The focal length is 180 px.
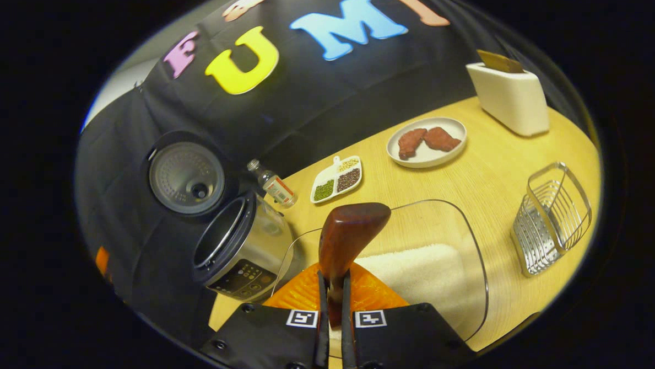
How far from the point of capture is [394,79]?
50.9cm

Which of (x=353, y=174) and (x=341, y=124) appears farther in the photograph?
(x=341, y=124)

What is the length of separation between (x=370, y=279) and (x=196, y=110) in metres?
0.959

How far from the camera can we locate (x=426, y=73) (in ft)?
1.527

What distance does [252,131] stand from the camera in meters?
0.681

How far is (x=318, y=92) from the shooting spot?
0.576 meters

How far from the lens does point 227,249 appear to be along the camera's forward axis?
22.0 cm

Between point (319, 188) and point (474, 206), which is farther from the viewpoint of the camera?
point (319, 188)

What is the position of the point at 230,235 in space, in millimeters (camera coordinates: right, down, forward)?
(-154, 90, 240)

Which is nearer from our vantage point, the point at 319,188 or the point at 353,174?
the point at 353,174

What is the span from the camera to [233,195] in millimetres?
390

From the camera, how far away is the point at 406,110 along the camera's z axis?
1.895ft

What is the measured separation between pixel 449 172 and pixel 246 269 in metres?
0.408

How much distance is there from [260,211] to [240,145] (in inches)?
22.30

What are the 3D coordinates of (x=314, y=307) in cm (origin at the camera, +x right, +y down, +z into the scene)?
(-0.8, 7.4, 7.3)

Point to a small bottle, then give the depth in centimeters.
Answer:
[274, 188], 51.5 centimeters

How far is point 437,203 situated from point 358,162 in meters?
0.278

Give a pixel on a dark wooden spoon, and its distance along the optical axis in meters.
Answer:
(348, 234), 0.081 meters

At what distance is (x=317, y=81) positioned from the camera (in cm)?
54.9

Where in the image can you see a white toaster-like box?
(508,96)

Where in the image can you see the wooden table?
[494,168]

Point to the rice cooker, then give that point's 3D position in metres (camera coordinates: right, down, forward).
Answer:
(238, 250), at (-0.132, 0.109, 0.222)

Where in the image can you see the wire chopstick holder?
(552,217)
